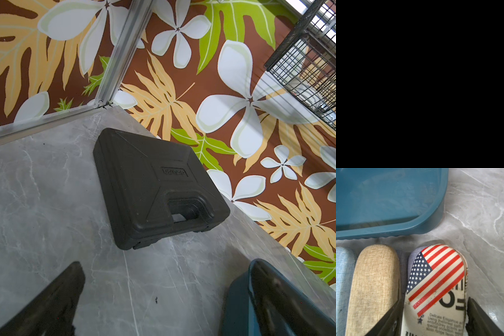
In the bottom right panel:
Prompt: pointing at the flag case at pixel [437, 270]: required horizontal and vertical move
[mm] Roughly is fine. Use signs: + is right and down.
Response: (4, -35)

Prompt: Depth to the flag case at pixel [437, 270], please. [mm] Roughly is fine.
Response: 88

